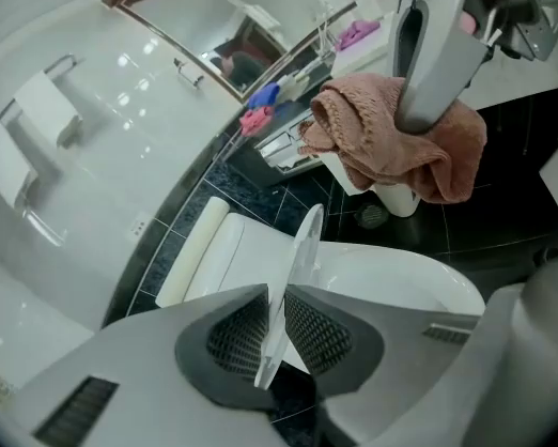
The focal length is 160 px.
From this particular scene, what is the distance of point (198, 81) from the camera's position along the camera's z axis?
49.4cm

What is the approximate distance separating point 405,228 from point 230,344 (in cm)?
92.9

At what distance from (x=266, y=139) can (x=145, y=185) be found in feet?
1.431

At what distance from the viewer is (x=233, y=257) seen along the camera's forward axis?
0.439m

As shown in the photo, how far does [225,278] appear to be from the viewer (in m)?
0.417

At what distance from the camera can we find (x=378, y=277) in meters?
0.357

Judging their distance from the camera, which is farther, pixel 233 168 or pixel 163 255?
pixel 233 168

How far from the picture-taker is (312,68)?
51.9cm

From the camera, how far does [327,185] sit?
3.841 ft

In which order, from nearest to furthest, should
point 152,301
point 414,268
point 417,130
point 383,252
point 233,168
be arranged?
1. point 417,130
2. point 414,268
3. point 383,252
4. point 152,301
5. point 233,168

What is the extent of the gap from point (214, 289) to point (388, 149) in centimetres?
45.4

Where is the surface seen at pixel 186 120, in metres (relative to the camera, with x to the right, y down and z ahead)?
(-0.379, -0.412, 0.520)

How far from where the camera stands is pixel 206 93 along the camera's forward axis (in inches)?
22.40

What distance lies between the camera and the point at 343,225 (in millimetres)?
1020

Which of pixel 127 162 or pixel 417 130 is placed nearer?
pixel 417 130

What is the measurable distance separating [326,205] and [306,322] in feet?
3.648

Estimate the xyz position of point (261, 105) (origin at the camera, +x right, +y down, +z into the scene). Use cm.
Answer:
(-7.1, -47.5, 54.6)

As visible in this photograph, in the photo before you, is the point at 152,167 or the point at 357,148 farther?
the point at 152,167

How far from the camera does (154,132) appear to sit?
44.2cm

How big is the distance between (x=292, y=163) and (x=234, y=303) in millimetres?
489

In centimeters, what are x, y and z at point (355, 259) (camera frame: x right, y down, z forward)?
(21.1, 10.3, 42.8)

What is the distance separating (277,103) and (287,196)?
1.557ft

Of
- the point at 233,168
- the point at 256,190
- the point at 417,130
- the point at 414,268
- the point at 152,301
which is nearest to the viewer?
the point at 417,130
